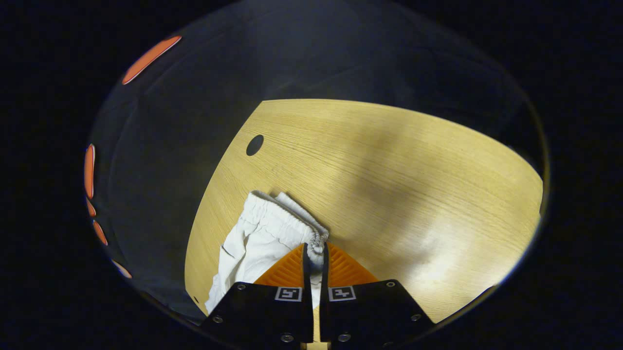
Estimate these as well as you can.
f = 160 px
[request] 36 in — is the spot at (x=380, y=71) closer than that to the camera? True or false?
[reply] true
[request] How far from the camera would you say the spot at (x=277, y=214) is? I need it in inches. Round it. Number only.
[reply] 7
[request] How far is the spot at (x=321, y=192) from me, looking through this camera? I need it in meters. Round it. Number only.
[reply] 0.20
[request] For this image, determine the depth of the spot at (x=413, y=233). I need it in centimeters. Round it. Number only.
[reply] 13
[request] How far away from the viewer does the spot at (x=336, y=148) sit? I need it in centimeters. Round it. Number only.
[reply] 22
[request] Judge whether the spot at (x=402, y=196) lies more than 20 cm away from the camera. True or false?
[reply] false
